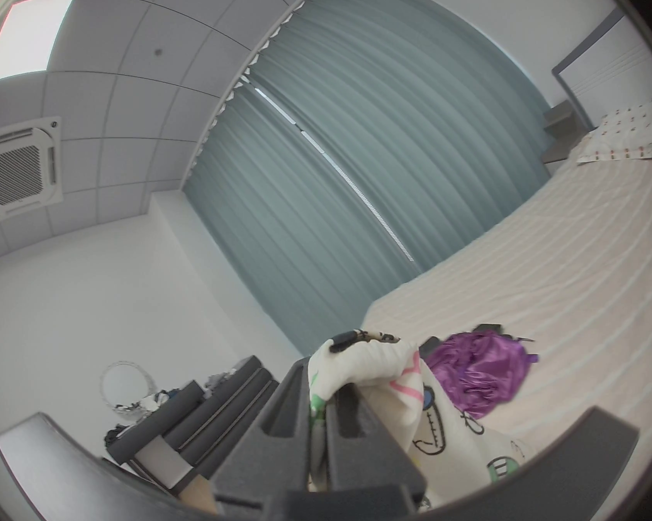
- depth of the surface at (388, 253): 155 cm.
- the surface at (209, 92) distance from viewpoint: 145 cm.
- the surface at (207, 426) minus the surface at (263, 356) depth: -82 cm.
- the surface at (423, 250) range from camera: 144 cm.
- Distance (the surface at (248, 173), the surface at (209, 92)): 101 cm.
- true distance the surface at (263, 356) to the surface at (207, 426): 92 cm.
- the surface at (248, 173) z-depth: 182 cm.
